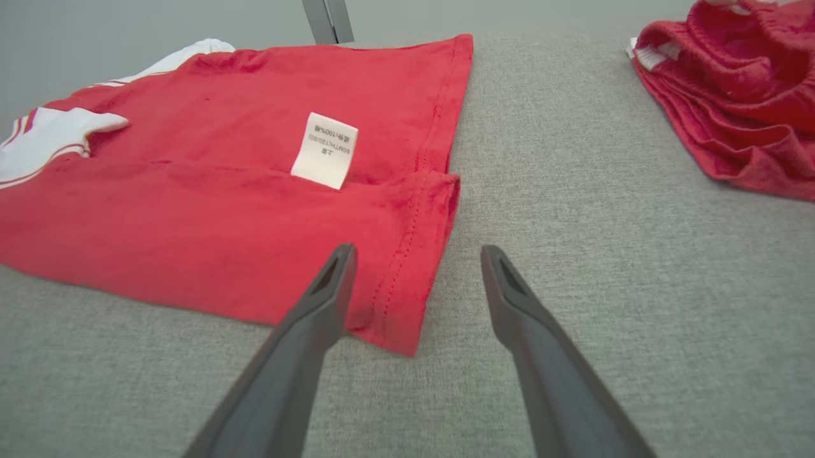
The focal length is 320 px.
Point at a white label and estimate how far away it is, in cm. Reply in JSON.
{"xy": [321, 166], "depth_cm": 16.0}
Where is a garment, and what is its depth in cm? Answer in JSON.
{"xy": [176, 221], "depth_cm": 15.8}
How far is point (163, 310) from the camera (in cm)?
14.8
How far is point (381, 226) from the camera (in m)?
0.142
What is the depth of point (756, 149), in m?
0.139
